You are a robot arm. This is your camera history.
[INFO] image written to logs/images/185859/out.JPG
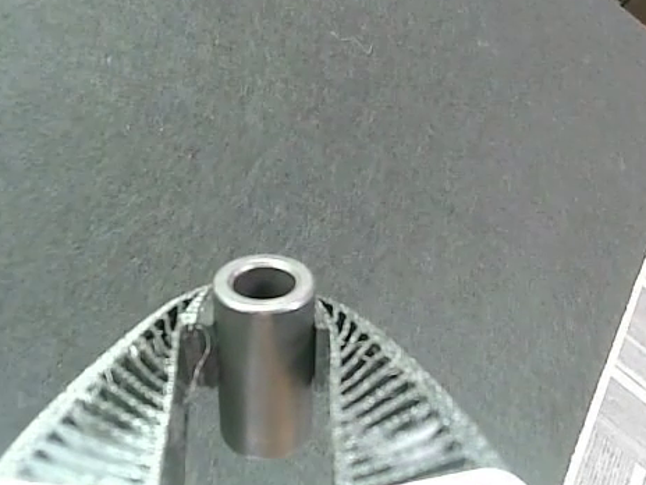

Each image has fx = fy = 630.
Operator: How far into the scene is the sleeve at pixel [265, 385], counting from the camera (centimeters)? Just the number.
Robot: 12.4
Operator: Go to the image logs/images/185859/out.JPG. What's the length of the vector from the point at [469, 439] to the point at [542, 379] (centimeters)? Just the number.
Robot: 16.8
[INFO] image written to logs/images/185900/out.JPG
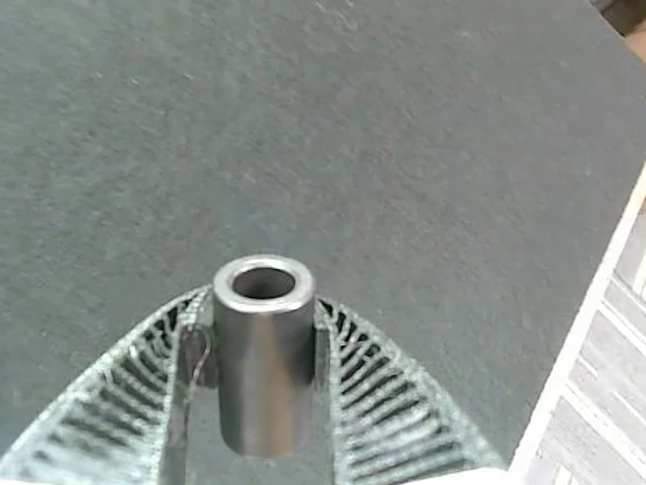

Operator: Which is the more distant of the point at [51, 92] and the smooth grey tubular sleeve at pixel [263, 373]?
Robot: point at [51, 92]
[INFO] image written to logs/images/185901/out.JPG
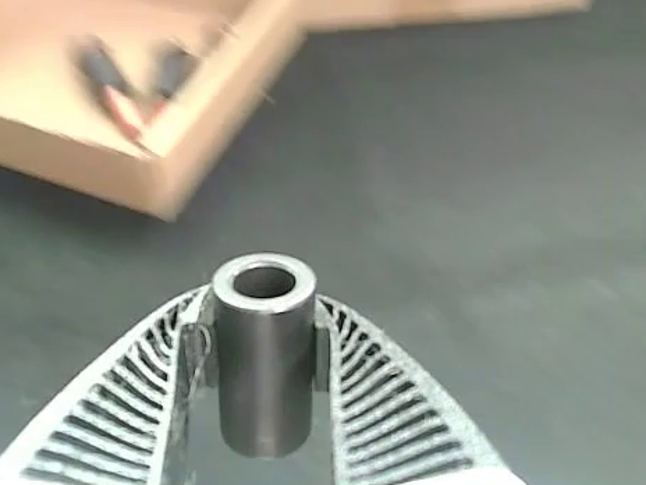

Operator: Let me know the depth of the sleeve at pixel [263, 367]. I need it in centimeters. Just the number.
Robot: 12.1
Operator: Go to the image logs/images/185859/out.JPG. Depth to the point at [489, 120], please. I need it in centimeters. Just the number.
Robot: 29.6
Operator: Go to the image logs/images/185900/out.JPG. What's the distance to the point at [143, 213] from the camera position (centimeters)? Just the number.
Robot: 20.1
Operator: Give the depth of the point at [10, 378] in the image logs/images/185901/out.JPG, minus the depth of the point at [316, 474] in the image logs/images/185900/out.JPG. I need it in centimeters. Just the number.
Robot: 3.8
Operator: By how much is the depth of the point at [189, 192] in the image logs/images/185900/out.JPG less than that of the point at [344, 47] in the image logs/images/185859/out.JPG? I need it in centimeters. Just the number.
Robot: 7.0
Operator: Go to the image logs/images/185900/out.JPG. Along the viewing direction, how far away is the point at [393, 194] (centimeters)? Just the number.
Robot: 25.5
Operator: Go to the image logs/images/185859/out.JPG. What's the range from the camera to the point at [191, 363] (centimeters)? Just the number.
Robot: 11.6
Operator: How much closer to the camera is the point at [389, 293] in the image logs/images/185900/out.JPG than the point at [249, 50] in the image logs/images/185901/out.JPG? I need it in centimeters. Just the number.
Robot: 7.2
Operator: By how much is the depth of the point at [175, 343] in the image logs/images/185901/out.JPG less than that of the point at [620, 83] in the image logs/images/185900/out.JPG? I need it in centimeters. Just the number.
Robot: 24.5
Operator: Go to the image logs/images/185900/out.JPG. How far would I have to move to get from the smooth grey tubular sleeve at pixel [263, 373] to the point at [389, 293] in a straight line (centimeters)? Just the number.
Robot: 12.0
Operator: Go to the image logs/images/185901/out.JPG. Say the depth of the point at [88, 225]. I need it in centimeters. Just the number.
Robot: 28.4
